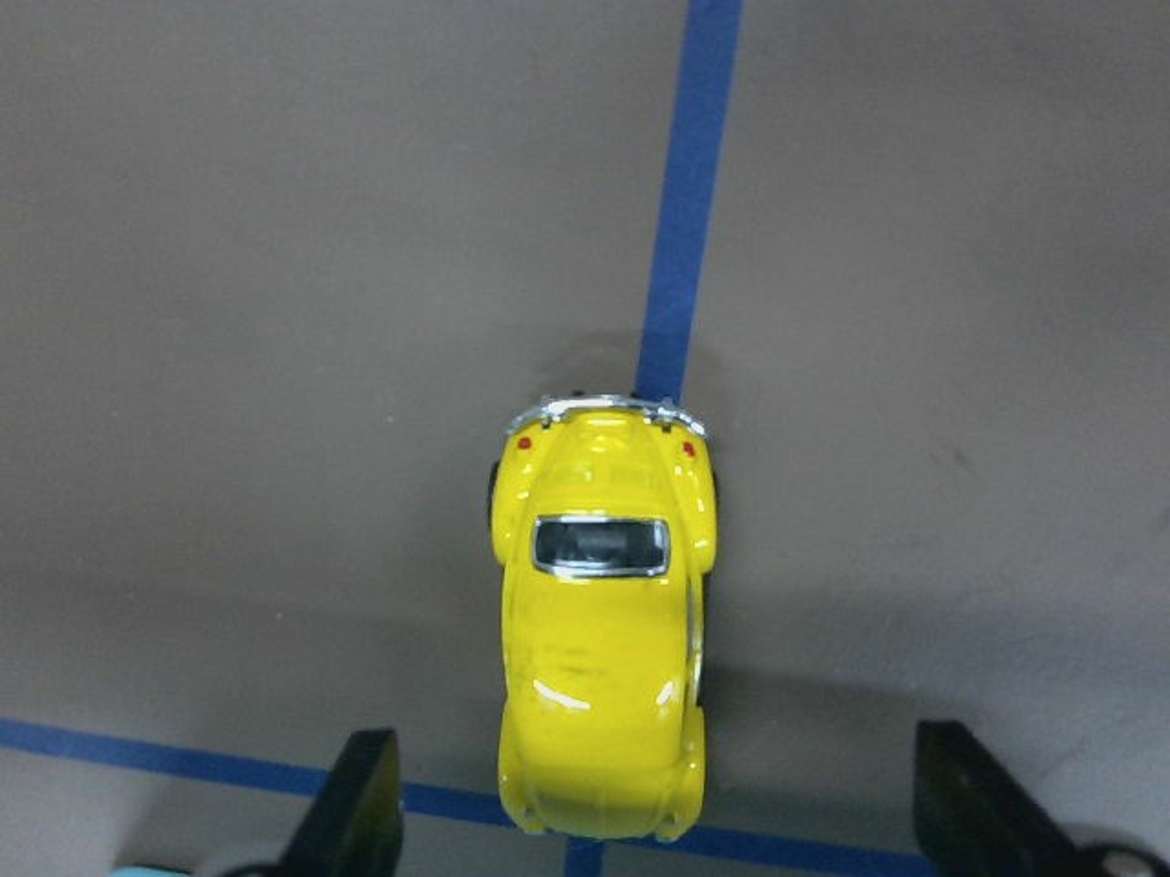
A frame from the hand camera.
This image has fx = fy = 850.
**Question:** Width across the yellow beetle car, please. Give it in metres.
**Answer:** A grasp on the yellow beetle car requires a jaw opening of about 0.041 metres.

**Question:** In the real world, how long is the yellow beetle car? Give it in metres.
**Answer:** In the real world, the longest dimension of the yellow beetle car is about 0.092 metres.

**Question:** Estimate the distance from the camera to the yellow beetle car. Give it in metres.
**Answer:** The depth at the yellow beetle car is 0.165 metres.

